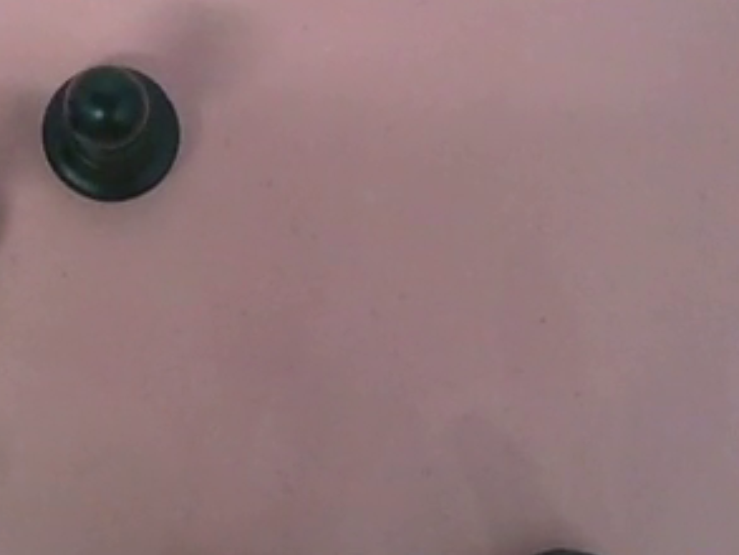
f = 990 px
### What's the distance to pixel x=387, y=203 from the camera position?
The distance between the lens and pixel x=387, y=203 is 123 millimetres.

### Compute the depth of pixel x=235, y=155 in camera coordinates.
The z-distance from the camera to pixel x=235, y=155 is 118 millimetres.

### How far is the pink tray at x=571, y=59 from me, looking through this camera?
Seen from the camera, the pink tray at x=571, y=59 lies at a depth of 129 millimetres.

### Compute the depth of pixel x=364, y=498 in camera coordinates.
From the viewpoint of this photo, pixel x=364, y=498 is 121 millimetres away.

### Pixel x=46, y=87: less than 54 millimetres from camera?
no

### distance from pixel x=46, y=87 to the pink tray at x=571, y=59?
distance from pixel x=46, y=87 to the pink tray at x=571, y=59 is roughly 65 millimetres

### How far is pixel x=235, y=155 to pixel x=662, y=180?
The distance of pixel x=235, y=155 from pixel x=662, y=180 is about 55 millimetres.

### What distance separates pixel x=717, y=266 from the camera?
Pixel x=717, y=266 sits 133 millimetres from the camera.

